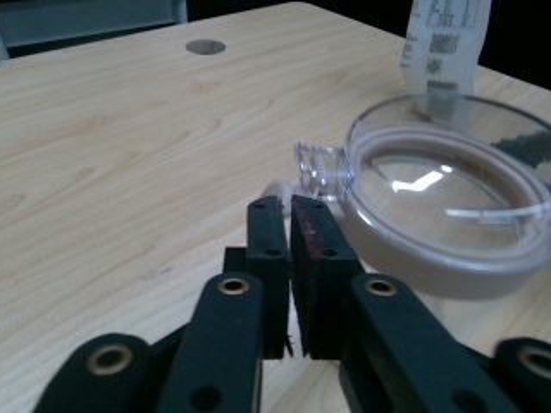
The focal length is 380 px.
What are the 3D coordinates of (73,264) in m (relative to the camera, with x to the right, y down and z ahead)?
(-0.117, 0.033, 0.207)

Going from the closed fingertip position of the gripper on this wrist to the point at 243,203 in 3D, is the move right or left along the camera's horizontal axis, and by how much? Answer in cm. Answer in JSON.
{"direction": "left", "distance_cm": 2.4}

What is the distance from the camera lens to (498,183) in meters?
0.157

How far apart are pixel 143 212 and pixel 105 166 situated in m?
0.061

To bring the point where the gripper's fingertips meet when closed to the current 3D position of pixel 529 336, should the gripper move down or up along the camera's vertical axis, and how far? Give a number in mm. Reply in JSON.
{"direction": "down", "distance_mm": 61}

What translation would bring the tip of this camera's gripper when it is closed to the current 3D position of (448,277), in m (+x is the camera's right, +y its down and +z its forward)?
(0.050, 0.014, 0.001)

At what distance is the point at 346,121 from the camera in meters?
0.352

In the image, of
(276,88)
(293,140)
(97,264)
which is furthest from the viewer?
(276,88)

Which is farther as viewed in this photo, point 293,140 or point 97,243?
point 293,140

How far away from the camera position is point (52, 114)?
31.7 cm

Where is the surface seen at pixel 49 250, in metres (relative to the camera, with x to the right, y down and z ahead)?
(-0.135, 0.026, 0.212)

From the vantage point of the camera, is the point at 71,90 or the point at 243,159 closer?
the point at 243,159

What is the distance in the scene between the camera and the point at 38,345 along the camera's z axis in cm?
17.2

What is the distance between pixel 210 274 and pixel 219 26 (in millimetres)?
413

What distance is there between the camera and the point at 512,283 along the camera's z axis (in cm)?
11.8

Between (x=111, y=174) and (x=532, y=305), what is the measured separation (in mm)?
281

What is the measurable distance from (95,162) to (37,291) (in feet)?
0.375

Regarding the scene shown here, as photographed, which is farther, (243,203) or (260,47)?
(260,47)

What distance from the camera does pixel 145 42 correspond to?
0.449 metres

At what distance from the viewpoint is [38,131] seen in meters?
0.295

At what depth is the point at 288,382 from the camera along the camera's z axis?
17.4cm

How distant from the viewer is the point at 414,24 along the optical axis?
332 mm

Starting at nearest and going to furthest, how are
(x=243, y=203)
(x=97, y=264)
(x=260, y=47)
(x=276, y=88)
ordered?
(x=97, y=264) → (x=243, y=203) → (x=276, y=88) → (x=260, y=47)

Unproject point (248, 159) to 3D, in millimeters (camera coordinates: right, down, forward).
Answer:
(-22, -37, 296)

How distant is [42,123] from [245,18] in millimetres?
346

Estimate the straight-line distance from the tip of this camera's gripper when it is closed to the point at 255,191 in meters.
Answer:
0.156

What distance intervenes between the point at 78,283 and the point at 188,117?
184mm
